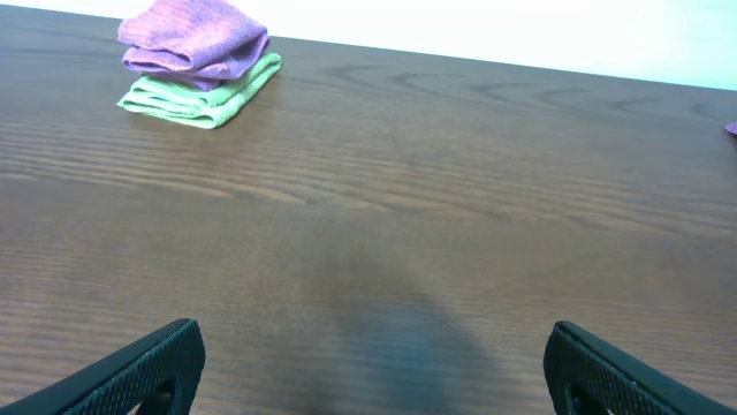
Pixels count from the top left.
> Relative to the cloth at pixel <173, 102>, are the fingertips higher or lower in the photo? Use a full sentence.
The fingertips are lower in the photo.
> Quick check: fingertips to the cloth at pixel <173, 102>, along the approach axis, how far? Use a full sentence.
Along the gripper's pointing direction, the cloth at pixel <173, 102> lies ahead of the fingertips by 31.5 cm.
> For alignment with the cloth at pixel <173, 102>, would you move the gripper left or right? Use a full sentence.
For alignment with the cloth at pixel <173, 102>, the direction of travel is left.
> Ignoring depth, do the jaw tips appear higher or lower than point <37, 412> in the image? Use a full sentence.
The jaw tips are higher in the image.
